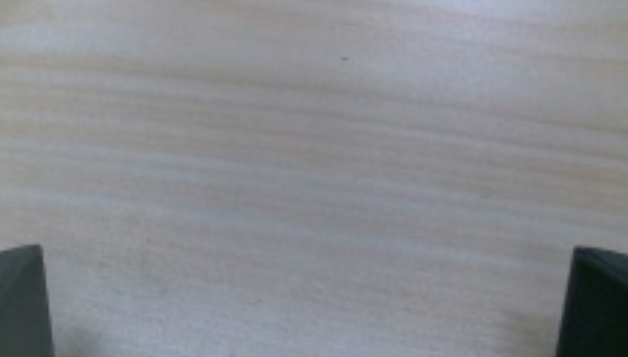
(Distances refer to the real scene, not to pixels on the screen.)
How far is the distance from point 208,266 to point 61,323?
0.027 m

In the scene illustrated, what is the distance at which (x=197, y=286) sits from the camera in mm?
109

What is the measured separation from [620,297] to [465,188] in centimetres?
4.9

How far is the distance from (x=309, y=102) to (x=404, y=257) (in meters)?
0.040

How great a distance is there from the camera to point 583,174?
0.131 m

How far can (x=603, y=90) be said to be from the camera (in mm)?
145

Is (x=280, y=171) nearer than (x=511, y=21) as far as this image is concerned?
Yes

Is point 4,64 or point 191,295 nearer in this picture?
point 191,295

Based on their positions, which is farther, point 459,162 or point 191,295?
point 459,162

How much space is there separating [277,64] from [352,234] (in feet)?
0.145

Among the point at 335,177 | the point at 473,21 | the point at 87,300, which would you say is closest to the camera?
the point at 87,300

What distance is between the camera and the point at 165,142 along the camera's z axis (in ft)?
0.411

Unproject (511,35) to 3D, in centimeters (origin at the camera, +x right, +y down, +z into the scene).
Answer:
(4.4, -3.2, 15.2)

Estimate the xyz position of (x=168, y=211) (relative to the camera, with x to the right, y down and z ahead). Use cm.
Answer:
(-2.8, 0.6, 11.7)

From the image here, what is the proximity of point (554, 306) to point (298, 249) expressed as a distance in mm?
46

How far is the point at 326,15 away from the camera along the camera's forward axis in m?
0.150

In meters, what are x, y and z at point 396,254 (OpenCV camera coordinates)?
(0.015, 0.014, 0.116)

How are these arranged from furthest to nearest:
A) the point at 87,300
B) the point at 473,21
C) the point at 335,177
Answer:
the point at 473,21 > the point at 335,177 > the point at 87,300

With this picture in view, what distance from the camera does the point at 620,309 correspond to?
3.14 inches

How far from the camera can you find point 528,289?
0.378 feet

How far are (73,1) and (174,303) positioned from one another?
0.265 feet

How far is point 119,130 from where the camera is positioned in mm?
126

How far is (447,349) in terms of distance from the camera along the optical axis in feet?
0.351
